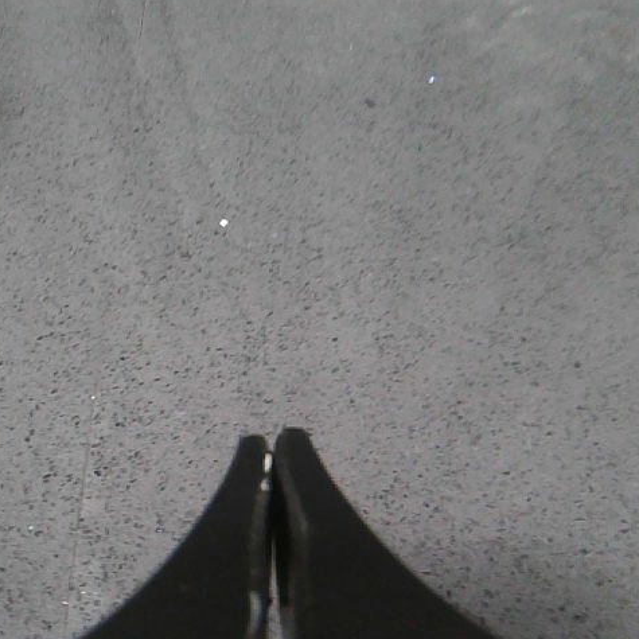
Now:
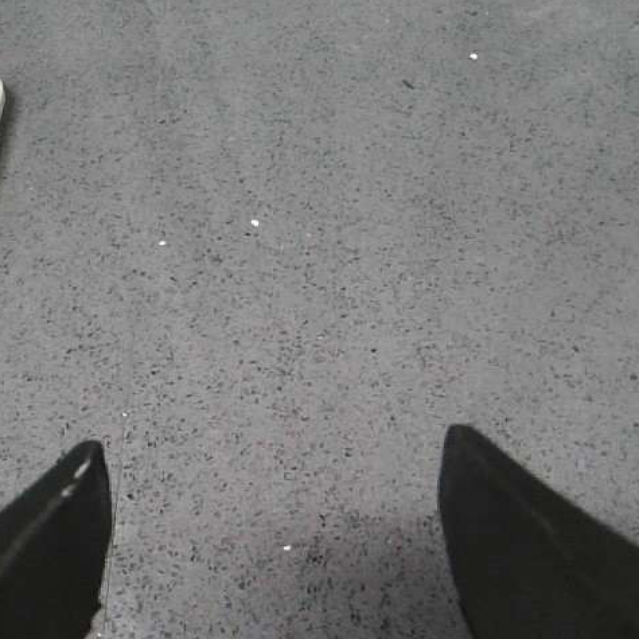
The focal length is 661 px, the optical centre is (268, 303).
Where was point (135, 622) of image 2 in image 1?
[100, 590]
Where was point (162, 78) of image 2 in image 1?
[136, 91]
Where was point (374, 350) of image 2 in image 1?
[335, 339]
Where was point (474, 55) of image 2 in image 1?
[431, 79]
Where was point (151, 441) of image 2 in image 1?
[119, 422]
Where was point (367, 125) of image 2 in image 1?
[332, 138]
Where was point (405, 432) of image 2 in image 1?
[363, 414]
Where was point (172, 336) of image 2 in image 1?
[142, 325]
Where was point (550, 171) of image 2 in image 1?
[501, 182]
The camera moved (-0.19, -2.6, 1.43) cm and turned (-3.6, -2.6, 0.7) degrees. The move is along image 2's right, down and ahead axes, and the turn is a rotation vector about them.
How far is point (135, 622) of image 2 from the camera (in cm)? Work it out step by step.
Same point in image 1: (100, 590)
Lens distortion: small
Without the rotation = (100, 590) rotated by (3.6, 2.6, -0.7) degrees = (138, 541)
Parallax in y = 541 - 622 = -81 px
Pixels from centre = 541 - 303 = 238 px
Depth = (focal length * move down - pixels from centre * move ahead) / parallax = (661 * (-2.6) - 238 * 1.43) / (-81) = (-1718.6 - 340.34) / (-81) = -2058.94 / (-81) = 25.4 cm
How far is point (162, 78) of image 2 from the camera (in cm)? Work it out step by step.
Same point in image 1: (136, 91)
Lens distortion: small
Without the rotation = (136, 91) rotated by (3.6, 2.6, -0.7) degrees = (161, 48)
Parallax in y = 48 - 78 = -30 px
Pixels from centre = 48 - 303 = -255 px
Depth = (focal length * move down - pixels from centre * move ahead) / parallax = (661 * (-2.6) - (-255) * 1.43) / (-30) = (-1718.6 - (-364.65)) / (-30) = -1353.95 / (-30) = 45.1 cm
